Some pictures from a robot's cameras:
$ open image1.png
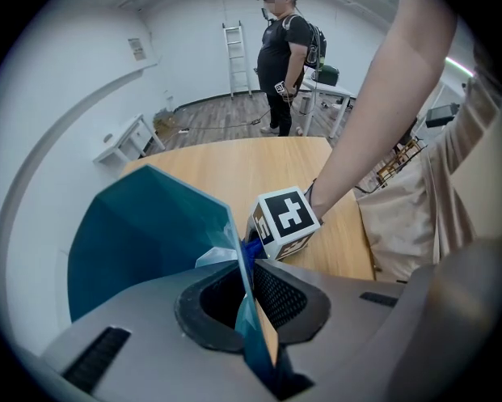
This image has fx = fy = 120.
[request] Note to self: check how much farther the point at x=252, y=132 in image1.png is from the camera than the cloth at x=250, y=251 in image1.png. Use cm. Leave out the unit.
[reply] 161.6
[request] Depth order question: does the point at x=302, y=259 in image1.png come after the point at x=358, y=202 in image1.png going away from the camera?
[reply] no
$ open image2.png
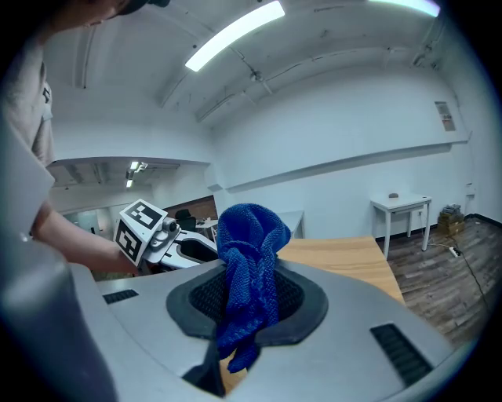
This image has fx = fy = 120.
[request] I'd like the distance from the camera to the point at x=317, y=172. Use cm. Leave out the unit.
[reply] 189.6
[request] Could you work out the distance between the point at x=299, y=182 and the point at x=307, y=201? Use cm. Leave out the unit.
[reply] 37.6
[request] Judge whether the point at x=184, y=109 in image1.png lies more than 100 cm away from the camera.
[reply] yes
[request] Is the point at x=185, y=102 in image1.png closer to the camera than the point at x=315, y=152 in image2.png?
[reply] no
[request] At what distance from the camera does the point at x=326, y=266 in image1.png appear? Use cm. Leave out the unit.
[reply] 29.3
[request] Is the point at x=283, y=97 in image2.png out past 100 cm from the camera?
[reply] yes
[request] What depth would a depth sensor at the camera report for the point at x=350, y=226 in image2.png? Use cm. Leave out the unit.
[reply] 171.9
